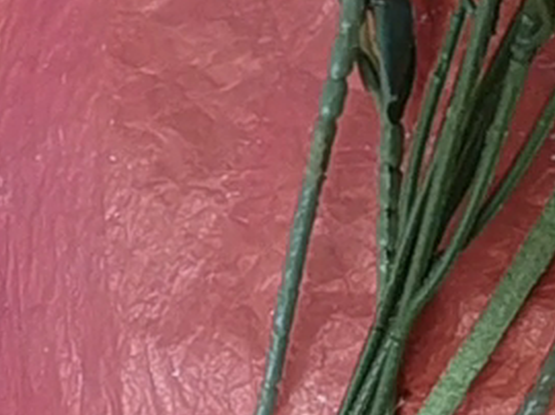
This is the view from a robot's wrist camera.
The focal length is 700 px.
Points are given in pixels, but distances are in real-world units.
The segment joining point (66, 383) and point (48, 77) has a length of 11 cm.
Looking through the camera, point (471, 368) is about 13 cm away.
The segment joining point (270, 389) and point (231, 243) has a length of 4 cm.
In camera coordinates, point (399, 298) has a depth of 13 cm.
